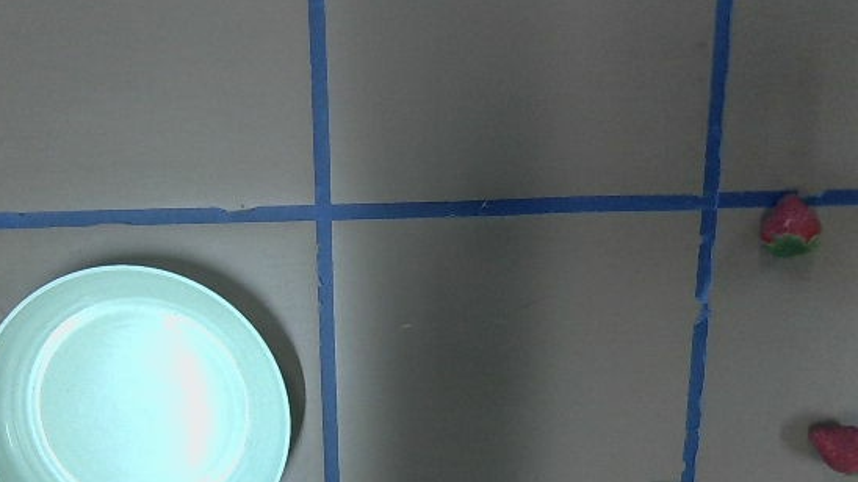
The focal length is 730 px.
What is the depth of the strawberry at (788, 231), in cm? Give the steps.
Actual size ≈ 3.3 cm
Opposite edges: (770, 250), (812, 208)
Size in pixels = √((812 − 770)² + (250 − 208)²) = 59 px
Depth = focal length × actual size / size in pixels = 730 × 3.3 / 59 = 40.8 cm
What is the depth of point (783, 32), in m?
0.43
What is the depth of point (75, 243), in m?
0.46
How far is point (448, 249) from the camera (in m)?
0.46
